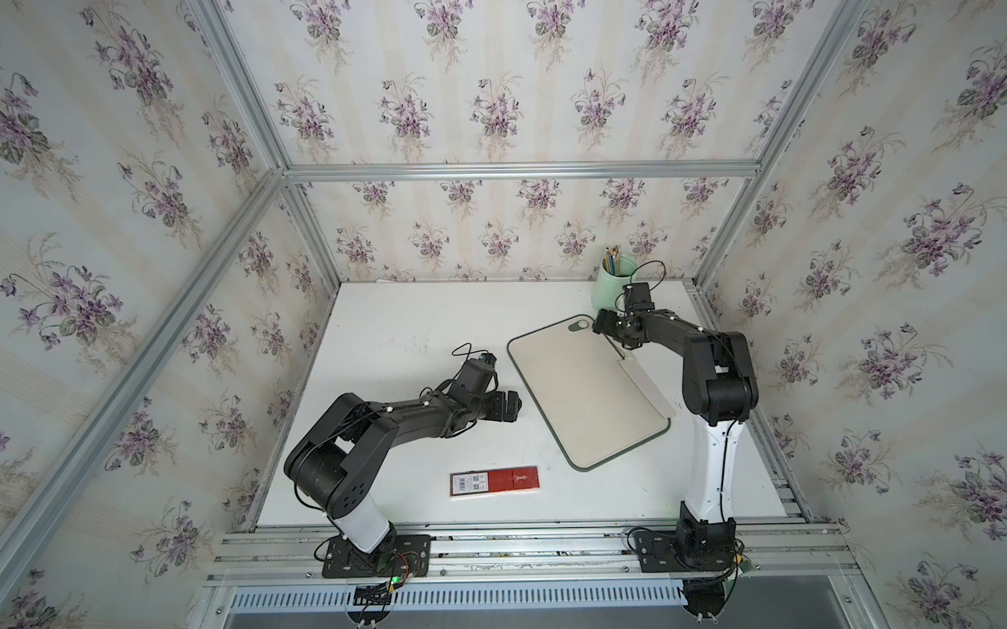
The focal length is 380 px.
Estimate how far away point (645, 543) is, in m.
0.753
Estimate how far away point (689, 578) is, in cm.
72.7
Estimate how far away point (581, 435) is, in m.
0.896
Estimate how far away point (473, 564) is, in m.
0.740
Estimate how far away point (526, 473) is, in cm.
83.2
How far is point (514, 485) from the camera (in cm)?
82.1
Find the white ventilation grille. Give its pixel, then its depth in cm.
(325, 598), 70.4 cm
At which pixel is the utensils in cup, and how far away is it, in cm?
(612, 256), 104.9 cm
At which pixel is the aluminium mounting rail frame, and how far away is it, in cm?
(527, 553), 76.3 cm
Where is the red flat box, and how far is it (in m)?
(484, 481), 0.823 m
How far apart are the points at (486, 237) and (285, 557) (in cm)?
90.5
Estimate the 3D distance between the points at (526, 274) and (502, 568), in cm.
81.6
